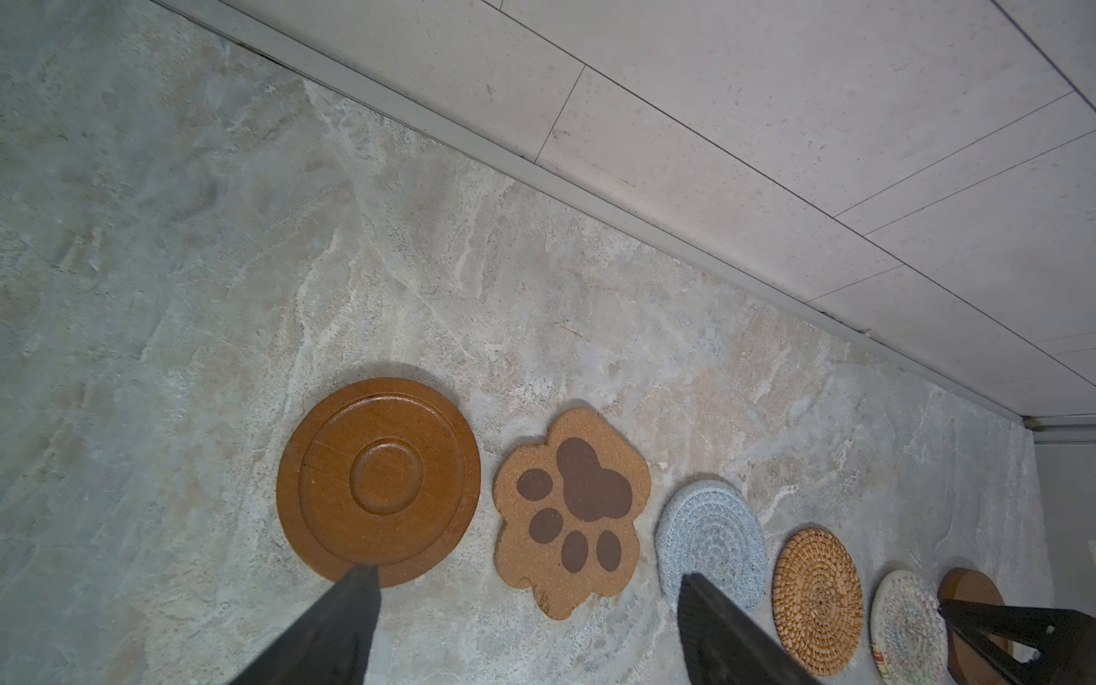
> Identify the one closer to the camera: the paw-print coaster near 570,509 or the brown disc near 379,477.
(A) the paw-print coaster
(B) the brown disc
B
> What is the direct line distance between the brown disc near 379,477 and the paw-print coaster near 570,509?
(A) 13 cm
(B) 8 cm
A
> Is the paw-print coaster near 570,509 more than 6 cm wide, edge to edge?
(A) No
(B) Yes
B
